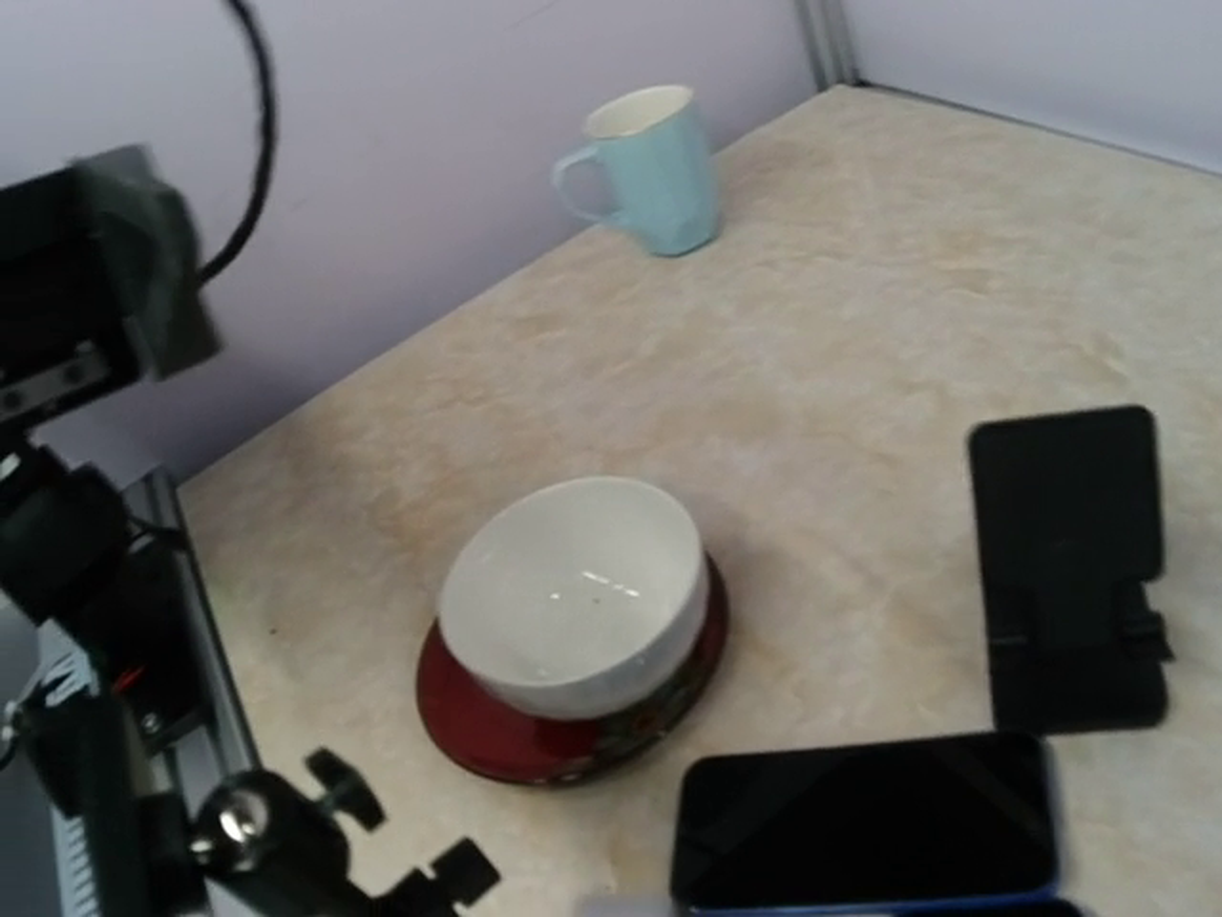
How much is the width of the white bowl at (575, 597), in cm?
11.6
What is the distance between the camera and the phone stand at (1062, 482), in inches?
13.0
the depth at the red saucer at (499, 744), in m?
0.429
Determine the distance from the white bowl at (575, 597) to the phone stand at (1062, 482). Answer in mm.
231
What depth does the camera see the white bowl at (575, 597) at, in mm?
466
